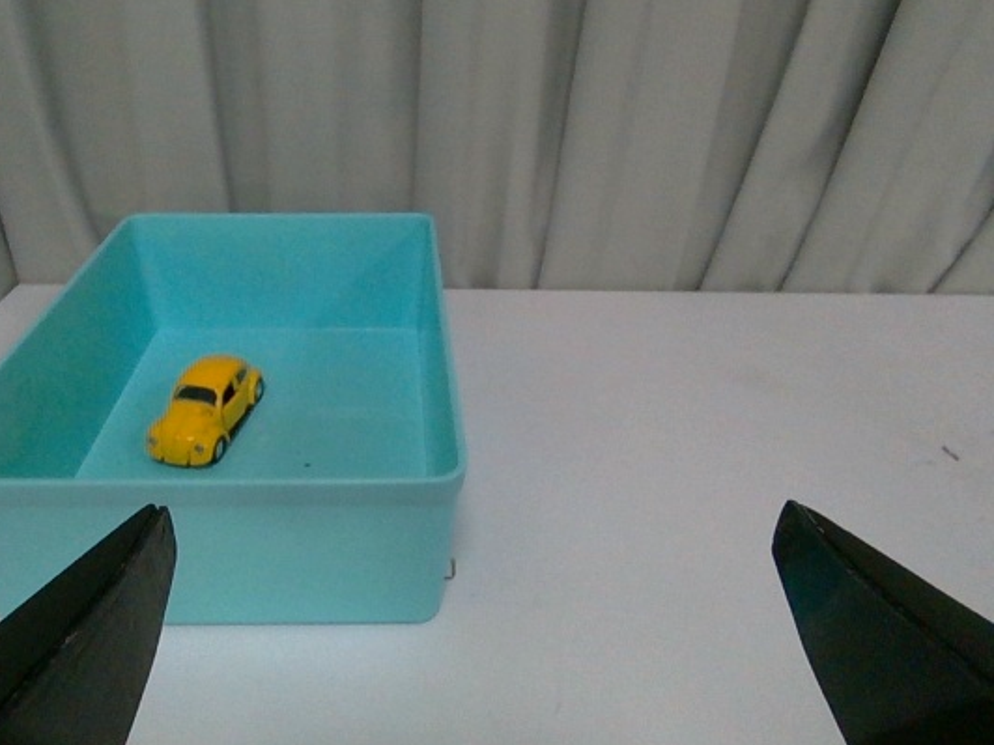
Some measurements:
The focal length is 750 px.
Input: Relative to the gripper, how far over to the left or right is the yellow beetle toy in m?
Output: left: 0.125
